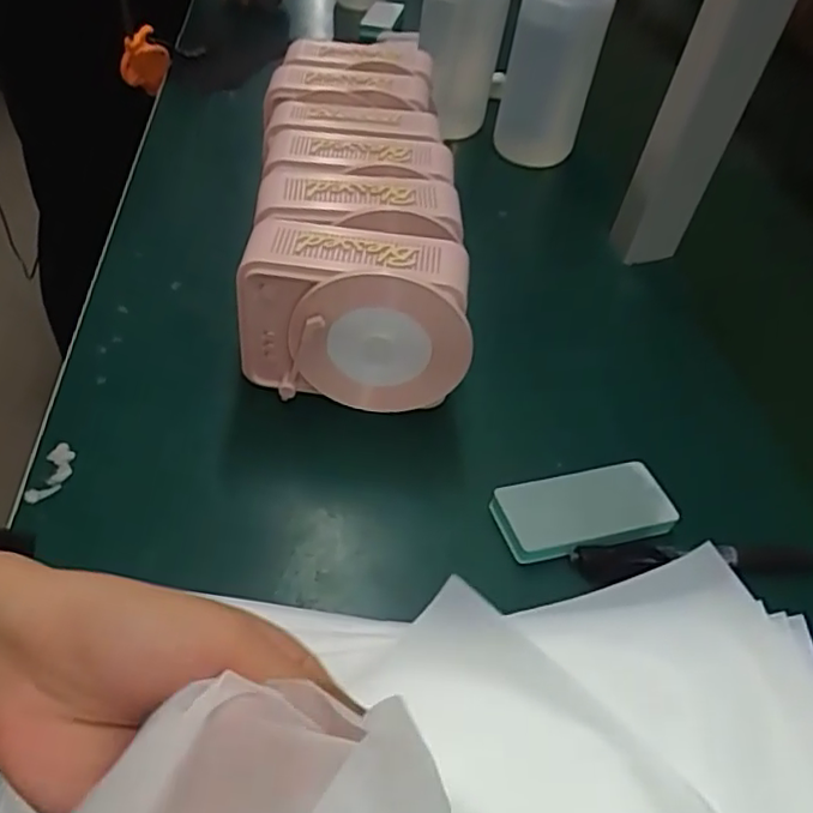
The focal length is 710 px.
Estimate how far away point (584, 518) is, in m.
0.379
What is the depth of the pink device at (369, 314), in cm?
43.0
